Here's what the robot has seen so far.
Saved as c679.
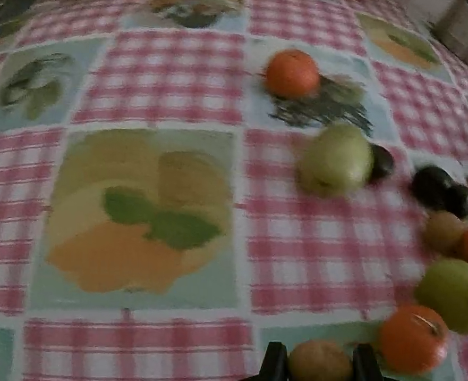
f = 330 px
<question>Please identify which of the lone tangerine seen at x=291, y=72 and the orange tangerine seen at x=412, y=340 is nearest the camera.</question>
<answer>orange tangerine</answer>
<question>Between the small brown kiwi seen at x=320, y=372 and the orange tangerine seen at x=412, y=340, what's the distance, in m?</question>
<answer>0.062</answer>
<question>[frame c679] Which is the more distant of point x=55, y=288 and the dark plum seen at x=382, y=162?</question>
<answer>dark plum seen at x=382, y=162</answer>
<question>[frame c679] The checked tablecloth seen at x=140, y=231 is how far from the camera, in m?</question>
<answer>0.169</answer>
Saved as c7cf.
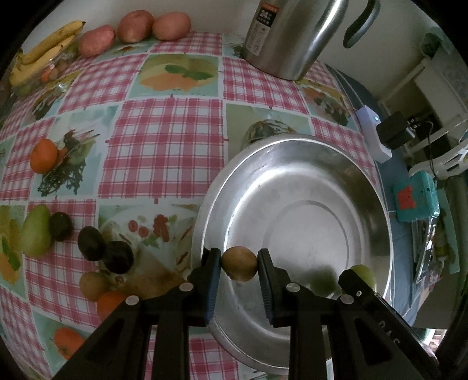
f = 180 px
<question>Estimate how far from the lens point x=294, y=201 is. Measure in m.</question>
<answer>0.176</answer>
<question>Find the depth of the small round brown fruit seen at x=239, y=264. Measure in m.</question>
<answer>0.108</answer>
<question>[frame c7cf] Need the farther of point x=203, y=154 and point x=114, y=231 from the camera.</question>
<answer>point x=203, y=154</answer>
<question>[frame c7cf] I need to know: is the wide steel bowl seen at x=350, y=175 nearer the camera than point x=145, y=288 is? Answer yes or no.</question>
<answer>no</answer>
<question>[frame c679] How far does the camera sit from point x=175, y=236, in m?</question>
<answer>0.170</answer>
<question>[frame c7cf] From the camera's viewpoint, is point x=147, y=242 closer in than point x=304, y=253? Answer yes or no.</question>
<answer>yes</answer>
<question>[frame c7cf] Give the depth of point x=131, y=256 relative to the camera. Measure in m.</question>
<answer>0.117</answer>
